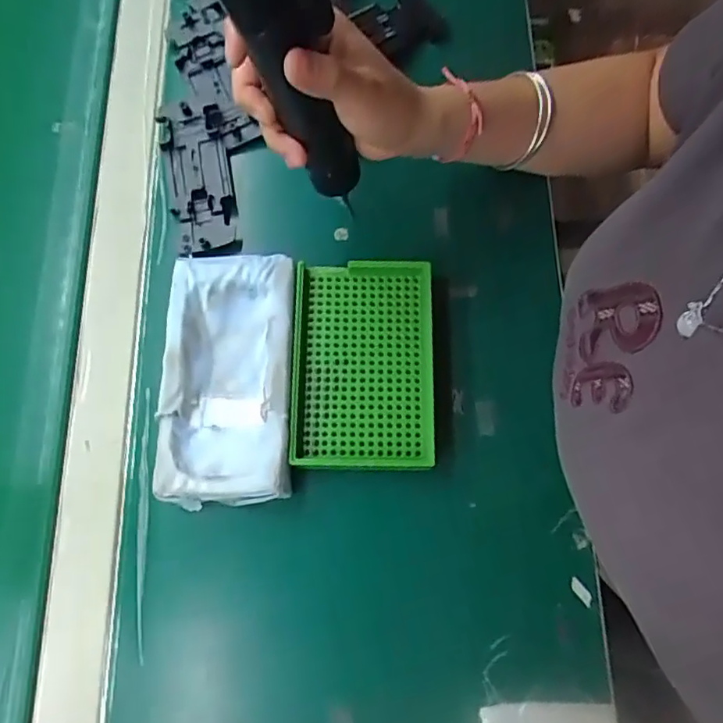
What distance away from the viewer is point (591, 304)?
0.998 feet

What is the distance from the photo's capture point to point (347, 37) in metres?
0.30

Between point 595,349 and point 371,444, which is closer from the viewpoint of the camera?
point 595,349

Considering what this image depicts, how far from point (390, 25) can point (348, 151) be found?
179mm

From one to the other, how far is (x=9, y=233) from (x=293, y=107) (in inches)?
15.02

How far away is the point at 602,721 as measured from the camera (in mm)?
334

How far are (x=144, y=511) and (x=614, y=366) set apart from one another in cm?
29.6

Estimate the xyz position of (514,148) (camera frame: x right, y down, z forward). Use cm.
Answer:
(10.4, -14.4, 39.2)

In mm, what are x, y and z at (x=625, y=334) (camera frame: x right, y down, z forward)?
(133, -14, 290)

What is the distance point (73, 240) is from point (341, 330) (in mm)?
215

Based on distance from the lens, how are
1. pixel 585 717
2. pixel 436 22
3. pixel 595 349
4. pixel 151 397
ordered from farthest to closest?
pixel 436 22, pixel 151 397, pixel 585 717, pixel 595 349

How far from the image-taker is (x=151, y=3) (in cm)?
49.3

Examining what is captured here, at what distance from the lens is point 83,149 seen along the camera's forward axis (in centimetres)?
45.5

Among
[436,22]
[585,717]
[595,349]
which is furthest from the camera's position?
[436,22]

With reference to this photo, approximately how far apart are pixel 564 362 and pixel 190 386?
0.748ft

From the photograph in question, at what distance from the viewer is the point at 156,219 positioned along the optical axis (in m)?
0.42

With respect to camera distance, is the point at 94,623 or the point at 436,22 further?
the point at 436,22

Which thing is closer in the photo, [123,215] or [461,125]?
[461,125]

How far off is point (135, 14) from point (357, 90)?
31.8 cm

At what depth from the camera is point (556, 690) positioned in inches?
13.52

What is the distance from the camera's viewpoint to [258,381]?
14.82 inches

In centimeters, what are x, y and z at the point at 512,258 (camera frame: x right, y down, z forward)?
(10.8, -7.4, 41.2)

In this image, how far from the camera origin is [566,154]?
1.342ft
